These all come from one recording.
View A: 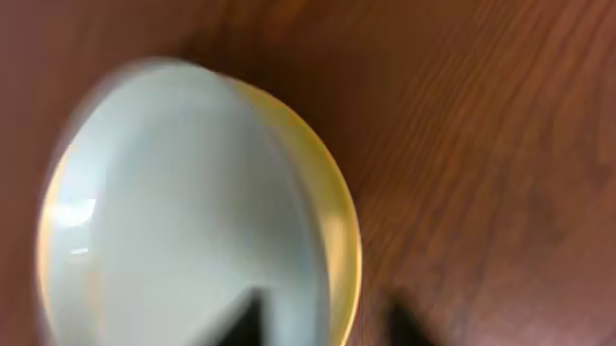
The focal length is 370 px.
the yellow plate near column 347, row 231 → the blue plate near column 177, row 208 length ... 0.105 m
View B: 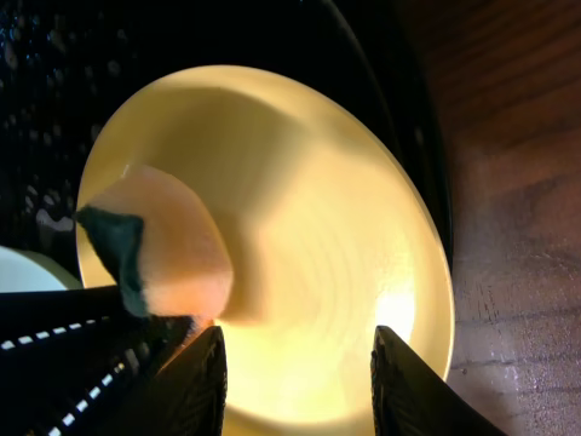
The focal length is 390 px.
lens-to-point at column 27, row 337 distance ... 0.115 m
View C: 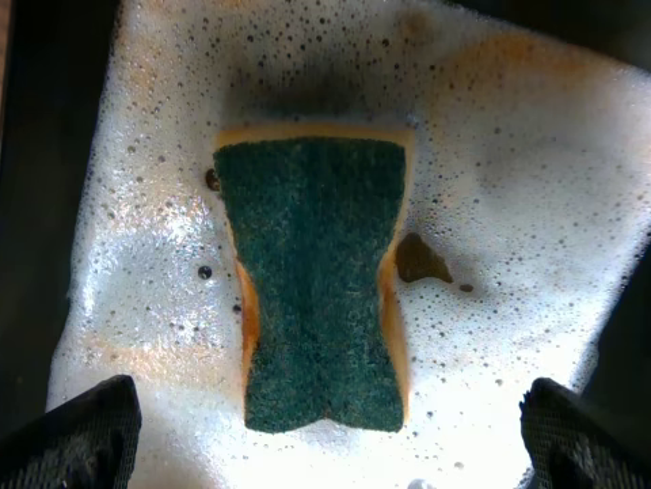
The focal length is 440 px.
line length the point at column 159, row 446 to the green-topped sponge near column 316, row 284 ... 0.101 m
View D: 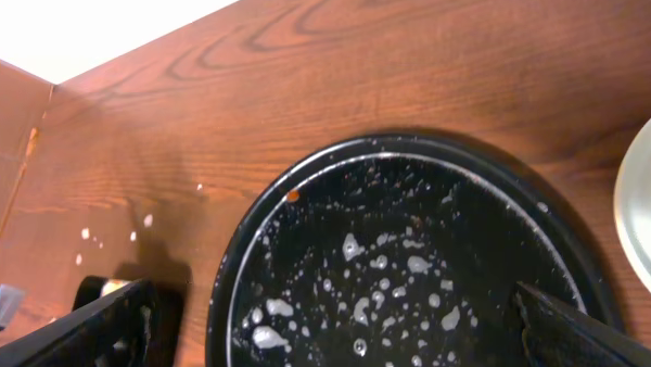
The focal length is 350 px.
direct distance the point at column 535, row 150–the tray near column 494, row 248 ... 0.088 m
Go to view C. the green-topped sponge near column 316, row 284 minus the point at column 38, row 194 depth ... -0.021 m
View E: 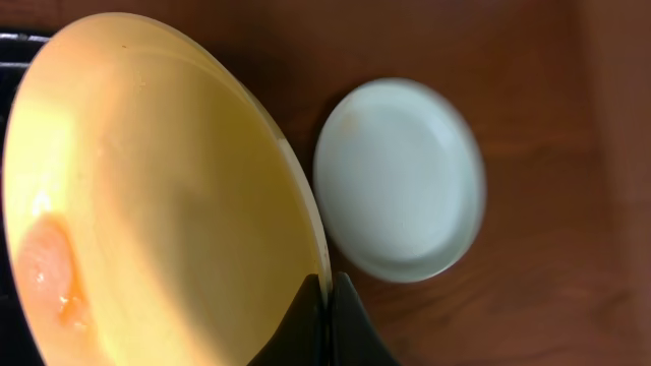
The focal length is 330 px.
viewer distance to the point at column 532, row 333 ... 0.366 m
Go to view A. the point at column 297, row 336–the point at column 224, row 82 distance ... 0.141 m
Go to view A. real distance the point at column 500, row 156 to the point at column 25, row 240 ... 0.299 m
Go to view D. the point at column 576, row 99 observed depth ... 0.281 m
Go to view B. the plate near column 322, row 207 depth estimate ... 0.164 m
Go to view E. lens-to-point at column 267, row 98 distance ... 0.287 m
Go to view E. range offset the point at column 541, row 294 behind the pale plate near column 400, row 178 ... 0.056 m
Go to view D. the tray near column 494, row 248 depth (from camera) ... 0.277 m
